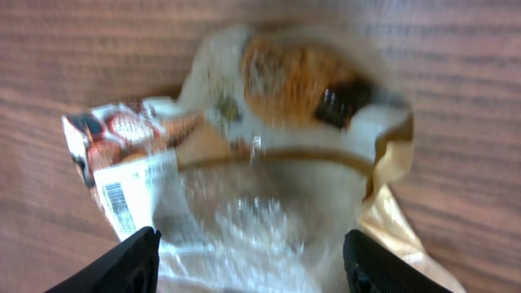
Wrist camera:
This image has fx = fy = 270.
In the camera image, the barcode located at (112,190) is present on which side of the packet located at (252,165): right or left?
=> Left
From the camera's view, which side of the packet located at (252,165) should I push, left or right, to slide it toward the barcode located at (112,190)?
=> Right
